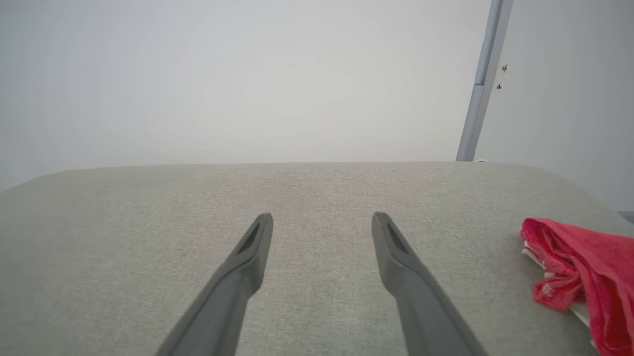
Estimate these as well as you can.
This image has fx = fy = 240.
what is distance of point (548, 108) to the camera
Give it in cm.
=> 50.8
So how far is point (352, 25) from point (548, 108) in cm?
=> 46.0
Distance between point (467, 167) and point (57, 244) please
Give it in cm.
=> 56.8
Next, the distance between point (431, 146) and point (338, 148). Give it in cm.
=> 21.7
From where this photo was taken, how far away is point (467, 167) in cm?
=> 37.8
